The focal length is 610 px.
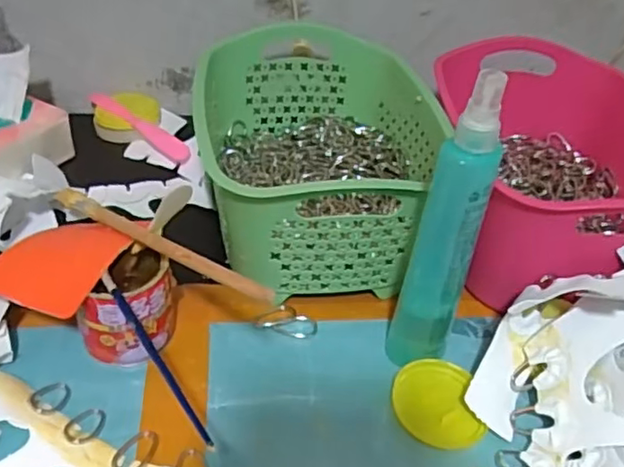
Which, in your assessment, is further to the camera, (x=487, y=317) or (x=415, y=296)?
(x=487, y=317)

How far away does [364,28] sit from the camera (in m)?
0.657

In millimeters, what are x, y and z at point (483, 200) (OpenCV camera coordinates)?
(101, -19, 361)

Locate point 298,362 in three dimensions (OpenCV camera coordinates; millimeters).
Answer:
(-9, 93, 442)

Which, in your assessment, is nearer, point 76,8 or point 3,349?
point 3,349

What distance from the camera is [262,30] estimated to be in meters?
0.580

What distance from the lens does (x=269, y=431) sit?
395 millimetres

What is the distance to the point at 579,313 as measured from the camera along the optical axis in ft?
1.351

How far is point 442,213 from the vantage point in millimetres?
364

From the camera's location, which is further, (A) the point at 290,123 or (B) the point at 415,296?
(A) the point at 290,123

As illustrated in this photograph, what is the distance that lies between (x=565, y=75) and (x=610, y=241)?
24.5 cm

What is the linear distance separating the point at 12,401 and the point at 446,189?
29.8 centimetres

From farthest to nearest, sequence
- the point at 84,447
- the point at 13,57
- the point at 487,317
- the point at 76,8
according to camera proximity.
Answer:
the point at 76,8 → the point at 13,57 → the point at 487,317 → the point at 84,447

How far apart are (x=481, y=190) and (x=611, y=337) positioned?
142mm

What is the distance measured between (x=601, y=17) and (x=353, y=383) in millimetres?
507

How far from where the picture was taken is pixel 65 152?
60.0 centimetres

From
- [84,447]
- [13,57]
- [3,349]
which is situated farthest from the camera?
[13,57]

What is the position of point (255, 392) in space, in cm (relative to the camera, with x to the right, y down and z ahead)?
(-3.8, 10.9, 41.8)

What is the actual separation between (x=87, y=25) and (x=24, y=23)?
0.200 feet

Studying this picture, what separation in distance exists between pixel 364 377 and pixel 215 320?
0.122 m

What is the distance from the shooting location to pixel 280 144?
0.607 meters

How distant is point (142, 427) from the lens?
0.390 metres

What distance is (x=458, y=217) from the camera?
36.0cm
